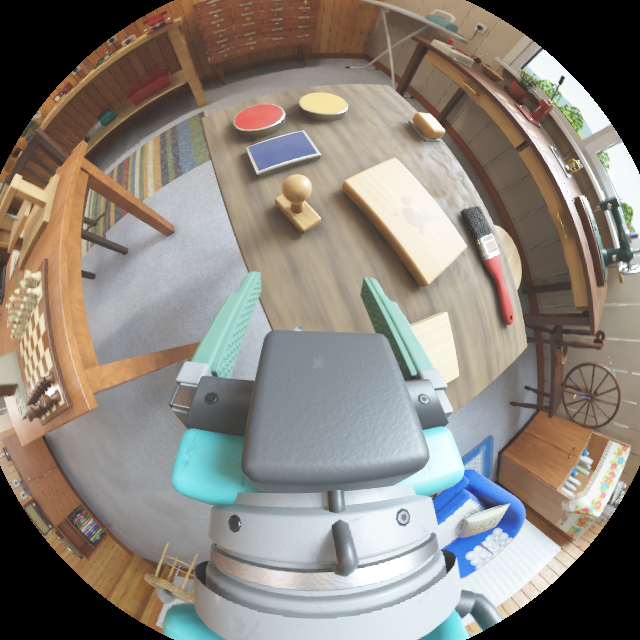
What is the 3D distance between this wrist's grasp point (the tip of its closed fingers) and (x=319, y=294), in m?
0.09

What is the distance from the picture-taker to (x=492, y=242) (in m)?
0.27

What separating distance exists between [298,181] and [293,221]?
0.213 ft

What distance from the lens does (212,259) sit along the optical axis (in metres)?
0.93

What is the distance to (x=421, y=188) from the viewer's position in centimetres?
24.8

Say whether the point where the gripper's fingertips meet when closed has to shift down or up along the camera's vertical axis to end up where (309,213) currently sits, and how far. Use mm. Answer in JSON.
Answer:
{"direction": "up", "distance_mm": 103}

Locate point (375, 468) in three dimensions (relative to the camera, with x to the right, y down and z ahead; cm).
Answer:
(0.8, 2.2, 2.6)

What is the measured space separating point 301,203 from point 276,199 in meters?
0.04

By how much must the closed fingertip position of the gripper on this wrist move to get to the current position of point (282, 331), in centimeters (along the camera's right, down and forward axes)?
(-0.3, 3.2, -11.6)

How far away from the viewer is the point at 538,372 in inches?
44.67

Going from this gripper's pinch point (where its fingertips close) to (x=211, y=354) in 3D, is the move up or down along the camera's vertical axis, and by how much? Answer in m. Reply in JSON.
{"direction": "down", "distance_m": 0.044}

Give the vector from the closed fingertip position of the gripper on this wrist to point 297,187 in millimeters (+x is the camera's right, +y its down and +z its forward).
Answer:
(-16, -103, 16)

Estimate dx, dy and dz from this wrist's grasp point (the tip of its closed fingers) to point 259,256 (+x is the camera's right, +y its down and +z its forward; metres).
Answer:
(-0.070, -0.051, 0.086)

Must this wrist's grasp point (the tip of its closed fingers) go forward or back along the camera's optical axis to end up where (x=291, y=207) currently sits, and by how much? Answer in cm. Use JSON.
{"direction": "forward", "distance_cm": 6.4}

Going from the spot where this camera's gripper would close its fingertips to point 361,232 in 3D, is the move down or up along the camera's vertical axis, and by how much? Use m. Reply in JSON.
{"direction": "up", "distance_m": 0.088}

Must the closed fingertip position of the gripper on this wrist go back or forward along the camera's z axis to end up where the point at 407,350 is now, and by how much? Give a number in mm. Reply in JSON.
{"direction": "back", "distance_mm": 70}

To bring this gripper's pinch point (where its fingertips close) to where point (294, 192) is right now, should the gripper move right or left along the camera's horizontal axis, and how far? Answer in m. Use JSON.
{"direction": "left", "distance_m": 0.019}

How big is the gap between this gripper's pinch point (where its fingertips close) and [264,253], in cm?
12.1

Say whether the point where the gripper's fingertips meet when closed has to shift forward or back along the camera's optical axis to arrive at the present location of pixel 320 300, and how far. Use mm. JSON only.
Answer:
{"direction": "forward", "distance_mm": 93}
